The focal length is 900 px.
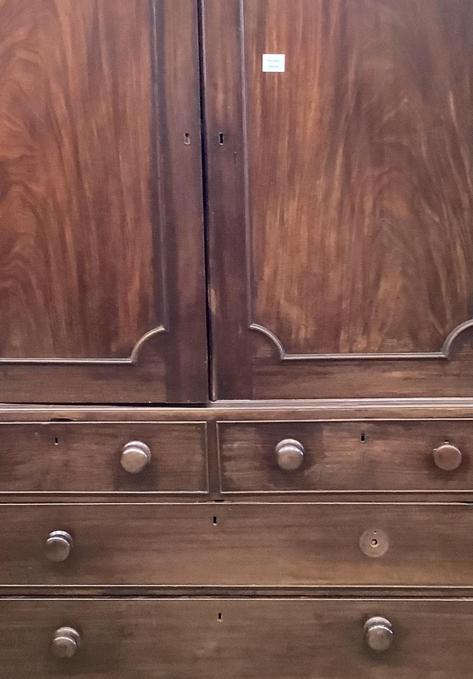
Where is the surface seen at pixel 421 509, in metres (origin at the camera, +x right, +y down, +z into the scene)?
(0.37, 0.33, 1.82)

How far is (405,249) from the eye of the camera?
68.2 inches

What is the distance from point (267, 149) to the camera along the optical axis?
1696 mm

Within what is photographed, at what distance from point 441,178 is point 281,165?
0.30 metres

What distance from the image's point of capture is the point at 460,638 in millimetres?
1856

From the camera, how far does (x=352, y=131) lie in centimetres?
168

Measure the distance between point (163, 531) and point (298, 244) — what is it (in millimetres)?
641

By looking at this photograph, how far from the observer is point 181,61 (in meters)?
1.66

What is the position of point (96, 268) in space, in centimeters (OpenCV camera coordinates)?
(-28, -14, 176)

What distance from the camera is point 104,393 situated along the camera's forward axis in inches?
71.2

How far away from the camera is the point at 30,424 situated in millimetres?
1813

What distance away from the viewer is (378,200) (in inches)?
67.5

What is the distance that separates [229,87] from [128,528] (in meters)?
0.90

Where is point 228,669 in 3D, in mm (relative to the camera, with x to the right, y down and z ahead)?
(-17, 672, 1891)

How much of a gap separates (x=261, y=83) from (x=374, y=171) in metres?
0.27

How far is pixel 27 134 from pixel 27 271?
0.88ft

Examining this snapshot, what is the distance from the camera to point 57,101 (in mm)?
1685

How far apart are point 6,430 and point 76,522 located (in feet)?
0.78
